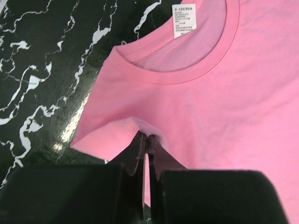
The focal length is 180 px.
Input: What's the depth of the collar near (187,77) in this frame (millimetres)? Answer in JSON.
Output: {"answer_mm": 253}
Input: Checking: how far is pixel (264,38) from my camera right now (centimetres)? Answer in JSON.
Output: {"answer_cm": 25.2}
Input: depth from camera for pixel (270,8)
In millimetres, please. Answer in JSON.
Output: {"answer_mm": 245}
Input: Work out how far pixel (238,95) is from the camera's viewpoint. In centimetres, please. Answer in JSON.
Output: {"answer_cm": 26.6}
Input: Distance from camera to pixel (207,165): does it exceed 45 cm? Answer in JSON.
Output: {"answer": false}
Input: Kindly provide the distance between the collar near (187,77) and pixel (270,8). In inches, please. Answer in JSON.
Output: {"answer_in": 5.7}
